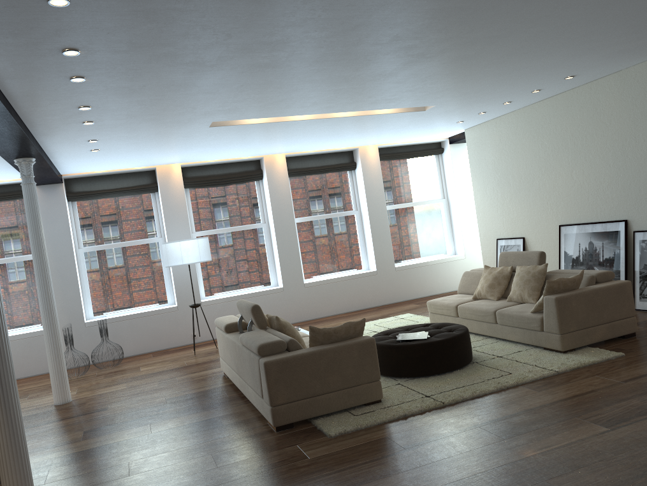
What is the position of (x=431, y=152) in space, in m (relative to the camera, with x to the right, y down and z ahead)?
(2.18, -1.81, 11.36)

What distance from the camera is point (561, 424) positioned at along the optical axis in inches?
154

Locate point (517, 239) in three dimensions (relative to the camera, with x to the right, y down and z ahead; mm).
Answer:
(3180, -58, 9282)

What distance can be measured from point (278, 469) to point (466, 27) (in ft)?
11.9

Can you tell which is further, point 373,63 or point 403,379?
point 403,379

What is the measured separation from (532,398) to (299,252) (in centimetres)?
643

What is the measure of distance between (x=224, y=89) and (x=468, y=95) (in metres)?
3.41

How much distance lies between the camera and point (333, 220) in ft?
35.2

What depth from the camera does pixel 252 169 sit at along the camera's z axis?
10.2 metres

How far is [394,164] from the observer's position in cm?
1124

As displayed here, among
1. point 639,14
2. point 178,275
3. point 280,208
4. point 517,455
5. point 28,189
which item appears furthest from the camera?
point 280,208

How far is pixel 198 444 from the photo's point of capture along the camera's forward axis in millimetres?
4576

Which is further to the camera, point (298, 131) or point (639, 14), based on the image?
point (298, 131)

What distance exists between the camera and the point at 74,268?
350 inches

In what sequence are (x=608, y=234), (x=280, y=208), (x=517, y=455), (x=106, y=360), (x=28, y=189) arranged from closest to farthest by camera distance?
(x=517, y=455) → (x=28, y=189) → (x=608, y=234) → (x=106, y=360) → (x=280, y=208)

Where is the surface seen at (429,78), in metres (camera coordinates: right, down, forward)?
(1.12, -1.74, 5.99)

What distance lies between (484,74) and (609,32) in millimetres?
1295

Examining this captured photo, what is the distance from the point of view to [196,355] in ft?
27.5

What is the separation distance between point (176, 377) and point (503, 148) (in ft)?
20.3

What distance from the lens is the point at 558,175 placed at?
824 cm

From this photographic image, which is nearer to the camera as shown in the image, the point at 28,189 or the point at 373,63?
the point at 373,63

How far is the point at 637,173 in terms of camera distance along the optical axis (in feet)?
23.0

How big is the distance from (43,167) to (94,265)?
2.42m
